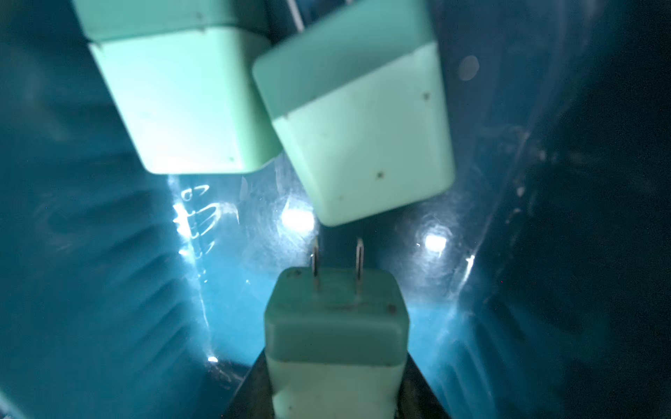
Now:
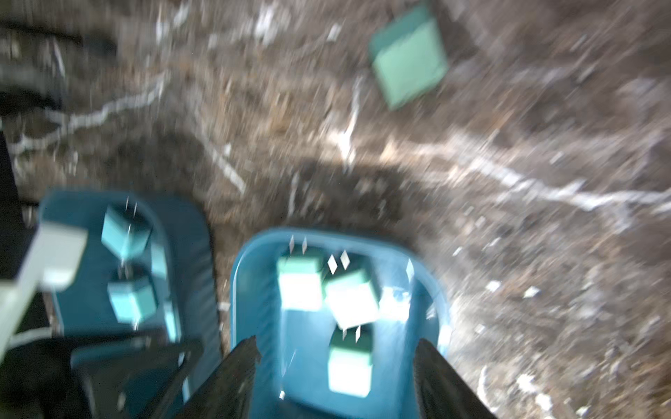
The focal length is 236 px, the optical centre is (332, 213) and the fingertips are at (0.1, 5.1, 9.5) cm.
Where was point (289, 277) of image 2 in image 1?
[127, 52]
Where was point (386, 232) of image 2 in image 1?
out of view
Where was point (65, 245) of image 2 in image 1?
out of view
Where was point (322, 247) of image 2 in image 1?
out of view
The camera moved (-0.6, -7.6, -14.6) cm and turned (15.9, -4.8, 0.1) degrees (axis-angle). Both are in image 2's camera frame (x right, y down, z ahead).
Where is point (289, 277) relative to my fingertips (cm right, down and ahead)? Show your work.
Match in image 1: (127, 52)
Lens distortion: small
Corrected for the turn = (127, 52) rotated by (-15.9, 4.8, -0.1) degrees = (181, 141)
Disparity in y = 141 − 277 = -136 px
Pixels from centre = 141 − 213 = -72 px
Depth = (focal length × move down − pixels from centre × move ahead) ÷ disparity = (236 × (-7.6) − (-72) × (-14.6)) ÷ (-136) = (-1793.6 − 1051.2) ÷ (-136) = -2844.8 ÷ (-136) = 20.9 cm
Right of the camera ≈ -3.8 cm
Down from the camera ≈ 5.3 cm
Offset = (right, down, depth) − fingertips = (-3.8, 5.3, 20.9) − (0.1, 5.1, 9.5) = (-3.9, 0.2, 11.4) cm
Between the fingers? no
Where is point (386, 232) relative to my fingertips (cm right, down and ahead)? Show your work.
Match in image 1: out of view, so can't triangulate
Depth ≈ 21.8 cm
Right of the camera = (x − centre x) × depth ÷ focal length = (386 − 332) × 21.8 ÷ 236 = 5.0 cm
Down from the camera = (y − centre y) × depth ÷ focal length = (232 − 213) × 21.8 ÷ 236 = 1.8 cm
Offset = (right, down, depth) − fingertips = (5.0, 1.8, 21.8) − (0.1, 5.1, 9.5) = (4.9, -3.3, 12.3) cm
Between the fingers? no
